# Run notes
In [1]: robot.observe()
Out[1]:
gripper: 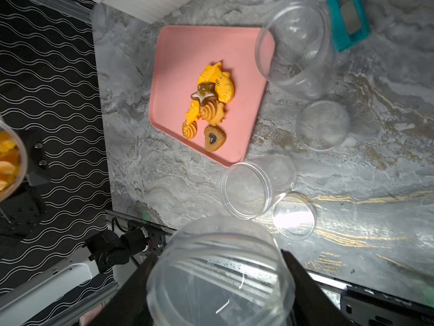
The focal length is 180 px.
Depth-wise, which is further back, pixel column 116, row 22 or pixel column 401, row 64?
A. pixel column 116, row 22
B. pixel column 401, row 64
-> A. pixel column 116, row 22
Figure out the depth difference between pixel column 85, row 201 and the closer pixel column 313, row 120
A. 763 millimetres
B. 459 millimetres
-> B. 459 millimetres
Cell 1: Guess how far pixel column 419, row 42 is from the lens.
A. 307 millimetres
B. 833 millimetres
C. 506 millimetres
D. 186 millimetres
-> D. 186 millimetres
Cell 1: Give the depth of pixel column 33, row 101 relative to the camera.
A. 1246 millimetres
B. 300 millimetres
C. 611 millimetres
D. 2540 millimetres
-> C. 611 millimetres
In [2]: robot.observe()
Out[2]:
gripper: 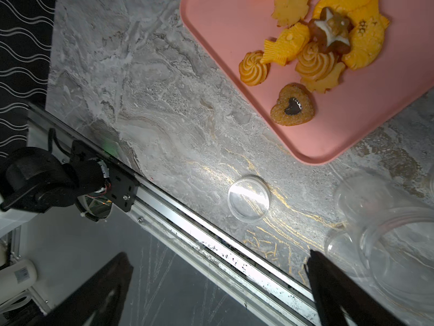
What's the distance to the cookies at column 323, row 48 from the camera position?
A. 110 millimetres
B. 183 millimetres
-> B. 183 millimetres
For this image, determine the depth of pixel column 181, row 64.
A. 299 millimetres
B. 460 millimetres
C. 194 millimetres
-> A. 299 millimetres
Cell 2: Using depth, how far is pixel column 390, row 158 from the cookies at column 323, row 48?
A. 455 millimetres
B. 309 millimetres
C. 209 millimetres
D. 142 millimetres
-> D. 142 millimetres
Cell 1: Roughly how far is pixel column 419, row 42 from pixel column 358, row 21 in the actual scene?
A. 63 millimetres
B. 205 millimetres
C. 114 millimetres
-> A. 63 millimetres
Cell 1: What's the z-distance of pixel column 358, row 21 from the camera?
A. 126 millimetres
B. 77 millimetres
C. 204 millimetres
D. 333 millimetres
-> C. 204 millimetres
